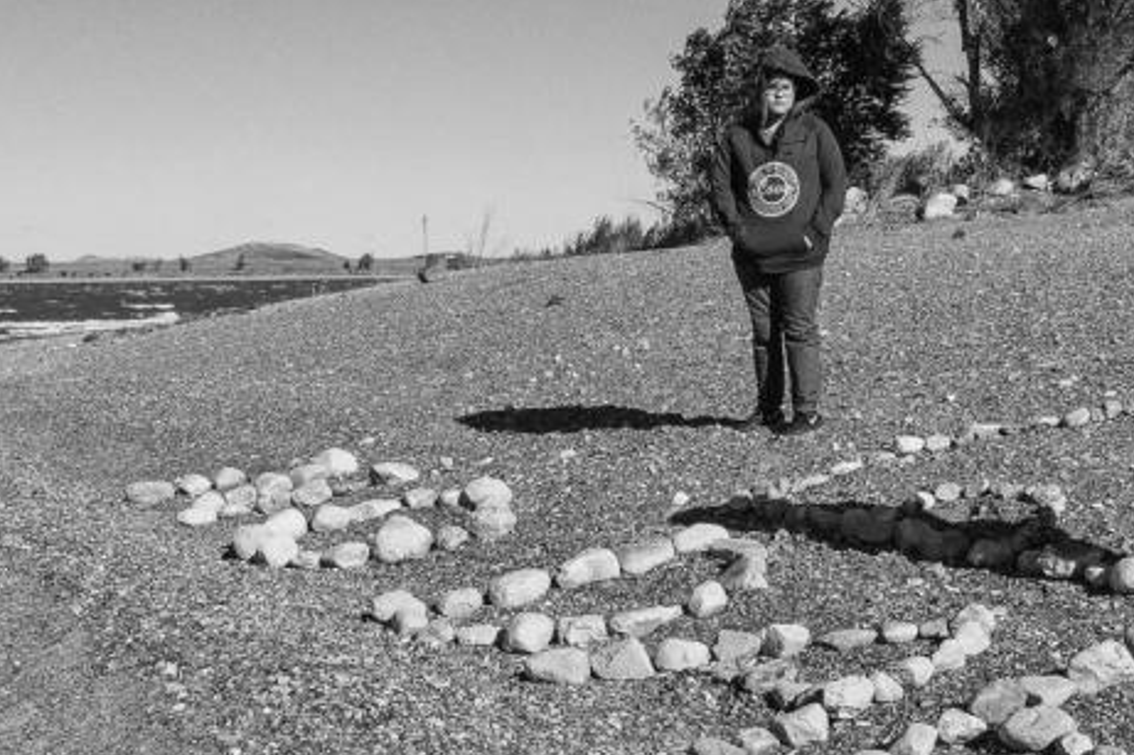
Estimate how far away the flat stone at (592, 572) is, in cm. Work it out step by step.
Opposite edges: (555, 578), (619, 563)
True size ≈ 28.3 cm
Apparent size = √((619 − 555)² + (578 − 563)²) = 66 px
Focal length ≈ 1270 px
Depth = focal length × true size / apparent size = 1270 × 28.3 / 66 = 544.6 cm
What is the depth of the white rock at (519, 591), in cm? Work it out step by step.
Opposite edges: (487, 596), (551, 581)
True size ≈ 27.2 cm
Apparent size = √((551 − 487)² + (596 − 581)²) = 66 px
Depth = focal length × true size / apparent size = 1270 × 27.2 / 66 = 523.4 cm
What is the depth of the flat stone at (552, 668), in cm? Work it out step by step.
Opposite edges: (522, 665), (591, 667)
True size ≈ 23.7 cm
Apparent size = √((591 − 522)² + (667 − 665)²) = 69 px
Depth = focal length × true size / apparent size = 1270 × 23.7 / 69 = 436.2 cm
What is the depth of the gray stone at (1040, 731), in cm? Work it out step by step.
Opposite edges: (996, 728), (1076, 728)
True size ≈ 22.7 cm
Apparent size = 1076 − 996 = 80 px
Depth = focal length × true size / apparent size = 1270 × 22.7 / 80 = 360.4 cm
